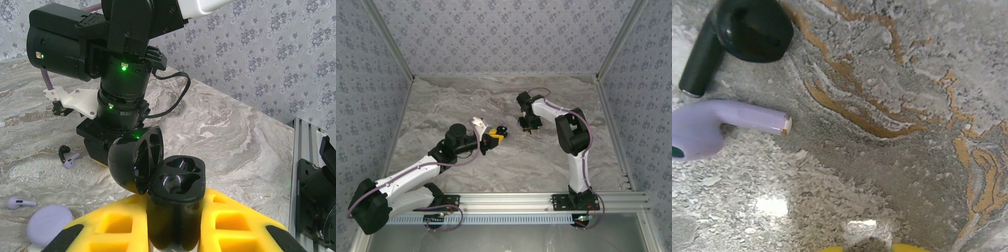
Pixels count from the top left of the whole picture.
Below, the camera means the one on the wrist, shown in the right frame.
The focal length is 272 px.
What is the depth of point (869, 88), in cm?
7.2
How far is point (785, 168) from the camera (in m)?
0.081
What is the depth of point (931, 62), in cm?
7.0
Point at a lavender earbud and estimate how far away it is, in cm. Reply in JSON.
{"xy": [704, 127], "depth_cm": 6.6}
